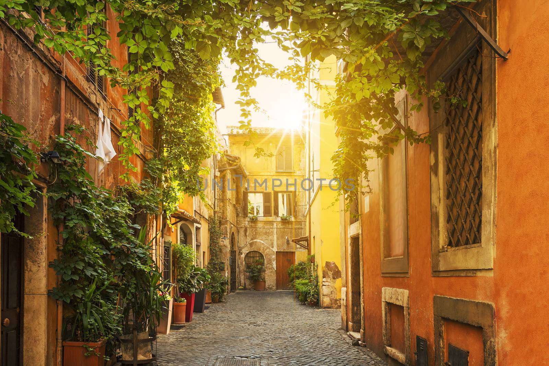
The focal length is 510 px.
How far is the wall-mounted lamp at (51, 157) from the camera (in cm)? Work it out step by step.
Opposite edges: (40, 158), (61, 160)
Actual span ≈ 22.1 cm
Span in pixels = √((61 − 40)² + (160 − 158)²) = 21 px
Distance = focal length × actual span / span in pixels = 510 × 22.1 / 21 = 536.7 cm
